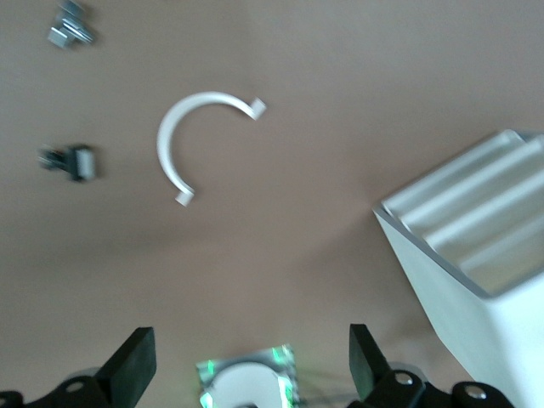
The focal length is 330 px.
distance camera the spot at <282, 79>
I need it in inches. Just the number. 19.3
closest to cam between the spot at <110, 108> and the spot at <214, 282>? spot at <110, 108>
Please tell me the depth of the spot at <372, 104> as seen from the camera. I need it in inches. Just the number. 20.6
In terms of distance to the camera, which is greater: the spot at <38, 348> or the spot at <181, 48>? spot at <38, 348>
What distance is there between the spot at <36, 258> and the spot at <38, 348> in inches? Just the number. 7.1
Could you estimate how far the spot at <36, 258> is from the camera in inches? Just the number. 20.7
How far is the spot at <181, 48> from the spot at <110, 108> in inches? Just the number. 5.2
